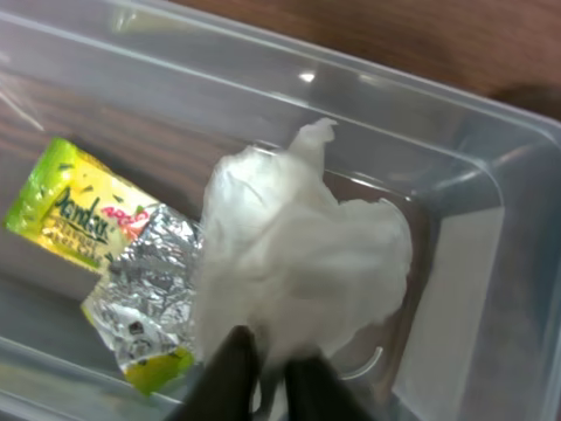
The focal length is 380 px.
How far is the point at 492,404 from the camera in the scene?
124 mm

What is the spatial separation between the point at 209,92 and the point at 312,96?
5.4cm

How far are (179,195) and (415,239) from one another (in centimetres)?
13.3

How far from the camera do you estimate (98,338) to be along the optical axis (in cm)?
20.0

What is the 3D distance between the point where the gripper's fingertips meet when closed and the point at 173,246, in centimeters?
11.6

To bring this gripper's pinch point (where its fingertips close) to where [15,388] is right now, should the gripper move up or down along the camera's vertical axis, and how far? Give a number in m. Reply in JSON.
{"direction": "down", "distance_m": 0.061}

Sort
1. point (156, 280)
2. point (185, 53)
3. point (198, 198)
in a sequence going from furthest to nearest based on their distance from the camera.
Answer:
point (198, 198), point (156, 280), point (185, 53)

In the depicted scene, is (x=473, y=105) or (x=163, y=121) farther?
(x=163, y=121)

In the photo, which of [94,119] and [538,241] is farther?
[94,119]

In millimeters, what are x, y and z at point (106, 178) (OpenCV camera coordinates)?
(-93, -17, 199)

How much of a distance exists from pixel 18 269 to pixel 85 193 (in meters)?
0.060

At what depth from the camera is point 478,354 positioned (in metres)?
0.139

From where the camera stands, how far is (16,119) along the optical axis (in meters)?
0.217

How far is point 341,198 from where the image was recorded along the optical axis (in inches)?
8.46

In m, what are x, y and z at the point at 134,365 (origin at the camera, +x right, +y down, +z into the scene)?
(-0.053, 0.057, 0.136)

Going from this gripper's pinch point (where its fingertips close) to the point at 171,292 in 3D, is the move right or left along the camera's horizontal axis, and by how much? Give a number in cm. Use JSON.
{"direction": "left", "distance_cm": 5.1}

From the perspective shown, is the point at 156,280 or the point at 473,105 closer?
the point at 473,105

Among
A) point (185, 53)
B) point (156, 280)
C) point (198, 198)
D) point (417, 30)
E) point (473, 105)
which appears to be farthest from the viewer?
point (417, 30)

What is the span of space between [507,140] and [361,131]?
0.054m

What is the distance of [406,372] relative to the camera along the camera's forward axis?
19.0 centimetres

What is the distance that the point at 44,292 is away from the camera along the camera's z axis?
0.203 meters

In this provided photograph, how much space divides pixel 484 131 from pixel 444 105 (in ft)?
0.060

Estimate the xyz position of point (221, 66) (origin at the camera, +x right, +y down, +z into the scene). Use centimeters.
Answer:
(-2.3, -5.6, 14.6)

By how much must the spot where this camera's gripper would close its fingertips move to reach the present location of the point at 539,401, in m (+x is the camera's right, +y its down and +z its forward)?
(0.079, 0.021, 0.016)

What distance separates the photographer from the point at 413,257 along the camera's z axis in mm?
210

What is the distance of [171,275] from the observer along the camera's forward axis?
195mm

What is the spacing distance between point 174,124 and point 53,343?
0.453 ft
